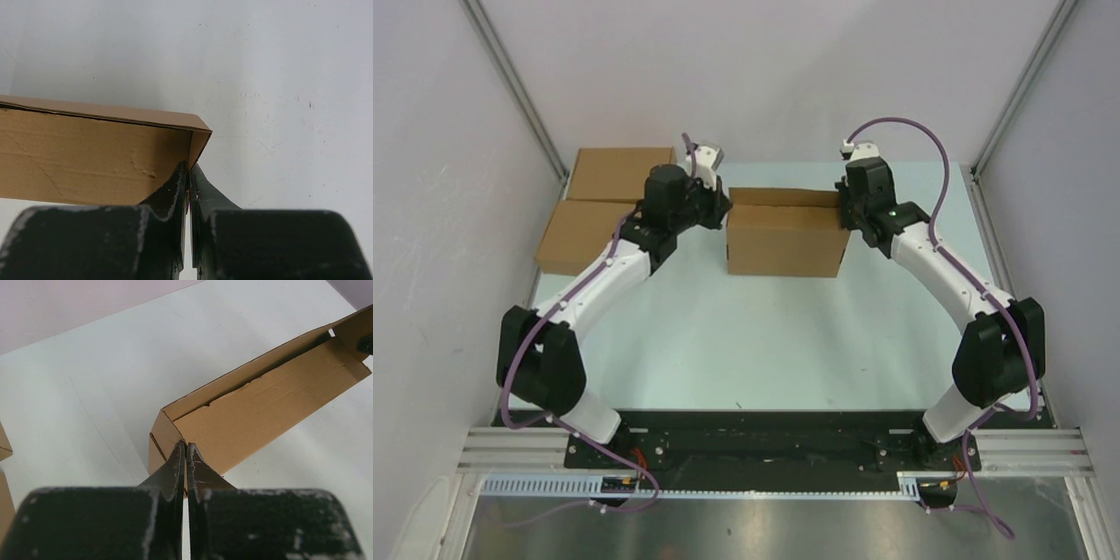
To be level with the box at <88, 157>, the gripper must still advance 1.3 cm.
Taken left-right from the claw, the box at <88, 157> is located 7.2 cm to the left.
